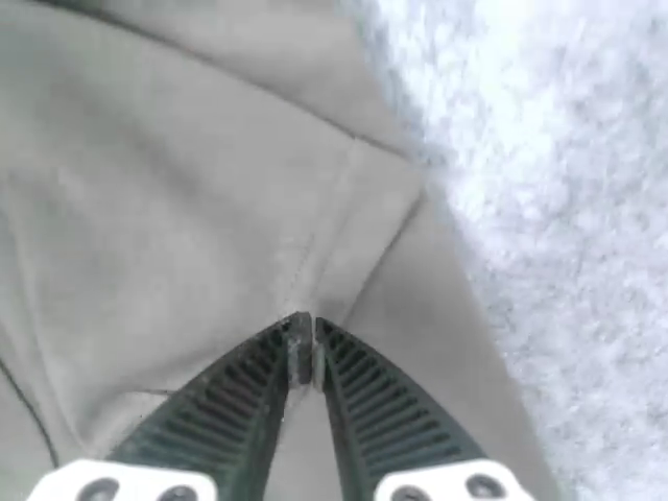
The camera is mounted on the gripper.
range to the olive shirt at (157, 210) ... 4.9 inches
camera range to the surface at (569, 103) ... 4.8 inches
nearest to cam (the surface at (106, 422)|the surface at (260, 187)) ... The surface at (260, 187)
camera depth of the surface at (634, 208) ... 5.2 inches
the surface at (600, 478) z distance from camera ... 6.7 inches
Euclidean distance the surface at (450, 360) to the olive shirt at (157, 210) ... 3.7 inches
